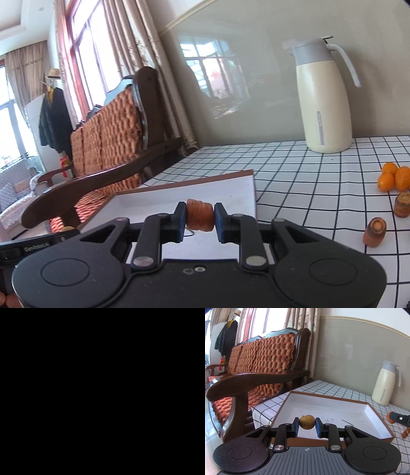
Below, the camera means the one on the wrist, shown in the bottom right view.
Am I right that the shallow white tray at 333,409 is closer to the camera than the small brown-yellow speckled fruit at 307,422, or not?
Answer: no
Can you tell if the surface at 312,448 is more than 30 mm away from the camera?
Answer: yes
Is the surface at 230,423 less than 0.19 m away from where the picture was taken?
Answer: no
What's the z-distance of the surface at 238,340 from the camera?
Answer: 118.3 cm
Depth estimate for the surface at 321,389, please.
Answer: 55.2 cm
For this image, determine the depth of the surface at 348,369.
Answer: 63.9 cm
